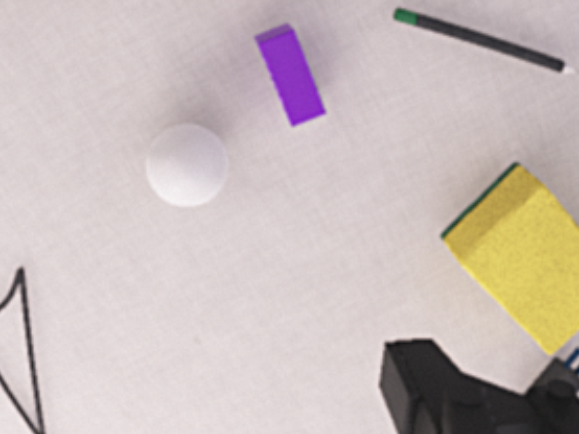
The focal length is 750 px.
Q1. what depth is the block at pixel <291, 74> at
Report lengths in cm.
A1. about 37.1 centimetres

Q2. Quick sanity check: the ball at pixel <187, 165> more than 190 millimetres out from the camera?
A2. yes

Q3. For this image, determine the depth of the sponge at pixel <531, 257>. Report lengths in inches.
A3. about 16.4 inches

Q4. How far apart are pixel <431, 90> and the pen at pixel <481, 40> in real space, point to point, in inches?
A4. about 1.6 inches

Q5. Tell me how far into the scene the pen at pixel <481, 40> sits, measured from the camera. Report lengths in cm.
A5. about 39.4 centimetres

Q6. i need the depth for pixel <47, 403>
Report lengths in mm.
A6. about 457 millimetres

